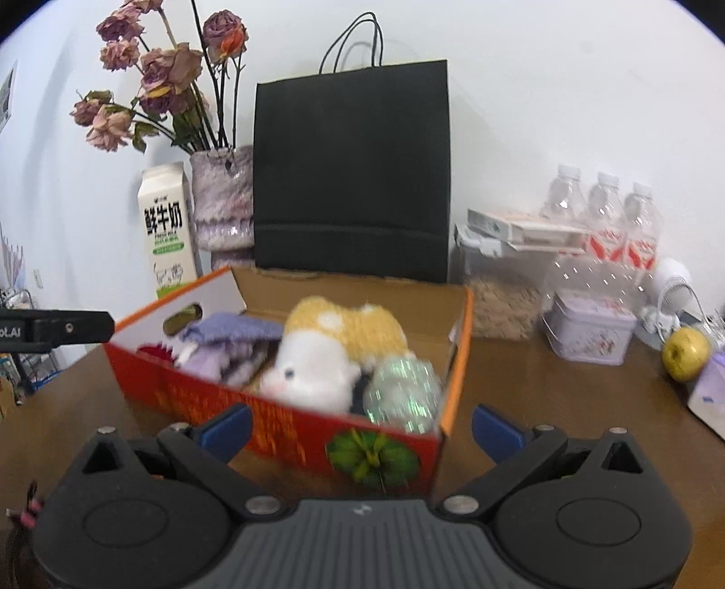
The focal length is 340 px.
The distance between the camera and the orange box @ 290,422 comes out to 19.4 cm.
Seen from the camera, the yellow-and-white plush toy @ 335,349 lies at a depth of 23.5 cm.
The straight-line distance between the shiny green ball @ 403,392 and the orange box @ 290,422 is 7.7 cm.
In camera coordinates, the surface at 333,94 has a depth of 32.4 cm.
